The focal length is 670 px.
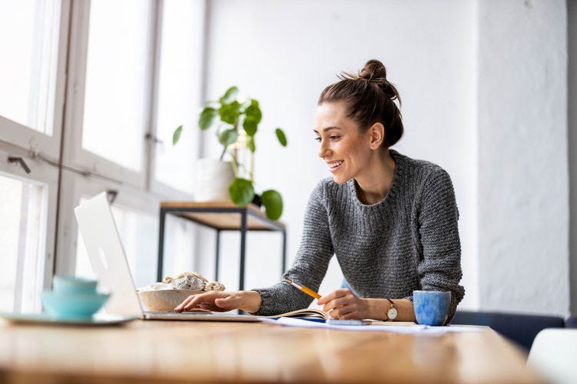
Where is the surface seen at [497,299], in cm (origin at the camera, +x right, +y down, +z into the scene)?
(104, 54, 333)

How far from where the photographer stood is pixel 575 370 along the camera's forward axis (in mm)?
1184

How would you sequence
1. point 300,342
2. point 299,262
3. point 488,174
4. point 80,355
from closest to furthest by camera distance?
point 80,355, point 300,342, point 299,262, point 488,174

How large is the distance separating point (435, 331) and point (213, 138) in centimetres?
283

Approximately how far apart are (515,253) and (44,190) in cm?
227

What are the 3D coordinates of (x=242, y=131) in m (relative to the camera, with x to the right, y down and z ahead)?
(-0.22, -0.29, 3.27)

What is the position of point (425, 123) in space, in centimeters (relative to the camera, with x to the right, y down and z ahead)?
(74, -37, 358)

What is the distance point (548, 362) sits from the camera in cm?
125

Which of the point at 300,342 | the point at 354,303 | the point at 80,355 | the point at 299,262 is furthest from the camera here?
the point at 299,262

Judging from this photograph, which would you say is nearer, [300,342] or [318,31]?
[300,342]

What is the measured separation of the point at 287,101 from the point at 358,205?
1.94m

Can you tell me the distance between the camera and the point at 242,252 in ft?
8.79

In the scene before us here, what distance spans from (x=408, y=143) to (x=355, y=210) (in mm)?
1797

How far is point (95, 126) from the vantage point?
2572mm

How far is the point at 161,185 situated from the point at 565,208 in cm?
200

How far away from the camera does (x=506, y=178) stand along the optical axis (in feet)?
11.1

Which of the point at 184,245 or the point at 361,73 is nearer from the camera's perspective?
the point at 361,73

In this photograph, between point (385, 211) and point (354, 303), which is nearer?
point (354, 303)

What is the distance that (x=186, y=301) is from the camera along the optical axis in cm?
137

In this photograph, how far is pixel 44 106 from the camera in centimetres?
218

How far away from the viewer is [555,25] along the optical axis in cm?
346

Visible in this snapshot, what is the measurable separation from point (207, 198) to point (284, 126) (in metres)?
1.08

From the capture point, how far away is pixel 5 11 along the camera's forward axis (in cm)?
201
